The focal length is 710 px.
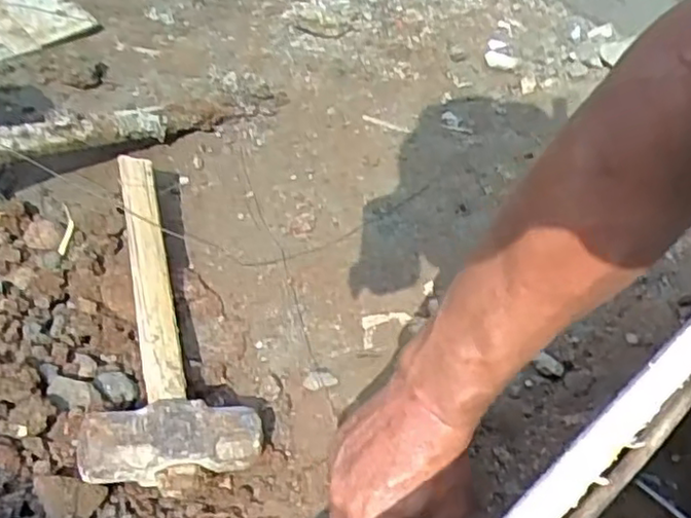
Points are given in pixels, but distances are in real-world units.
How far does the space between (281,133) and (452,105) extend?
0.640ft

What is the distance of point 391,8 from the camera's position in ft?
2.994

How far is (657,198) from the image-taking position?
0.303 metres

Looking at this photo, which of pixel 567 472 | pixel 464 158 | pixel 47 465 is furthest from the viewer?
pixel 464 158

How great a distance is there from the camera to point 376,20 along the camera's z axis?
0.881m

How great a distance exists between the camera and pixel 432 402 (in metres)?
0.377

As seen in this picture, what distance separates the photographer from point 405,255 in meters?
0.605

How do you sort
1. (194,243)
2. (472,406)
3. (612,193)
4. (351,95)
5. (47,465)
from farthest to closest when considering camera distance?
(351,95) > (194,243) > (47,465) > (472,406) > (612,193)

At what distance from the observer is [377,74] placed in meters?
0.803

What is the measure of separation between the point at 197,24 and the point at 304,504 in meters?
0.603

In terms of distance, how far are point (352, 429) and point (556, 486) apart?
0.537 feet

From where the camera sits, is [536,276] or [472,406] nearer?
[536,276]

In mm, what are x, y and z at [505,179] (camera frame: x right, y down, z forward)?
(154, -77, 680)

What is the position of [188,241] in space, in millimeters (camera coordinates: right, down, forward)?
(-135, -15, 607)

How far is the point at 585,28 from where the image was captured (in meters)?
0.926

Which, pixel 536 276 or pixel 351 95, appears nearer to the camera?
pixel 536 276

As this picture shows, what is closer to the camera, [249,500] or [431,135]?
[249,500]

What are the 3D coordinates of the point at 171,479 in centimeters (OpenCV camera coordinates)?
(-10.5, 13.3, 42.5)

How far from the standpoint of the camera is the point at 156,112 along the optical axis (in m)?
0.663

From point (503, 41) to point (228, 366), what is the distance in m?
0.544

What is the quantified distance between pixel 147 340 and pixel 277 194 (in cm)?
21.6

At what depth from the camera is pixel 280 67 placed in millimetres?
781

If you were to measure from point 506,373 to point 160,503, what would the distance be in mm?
240
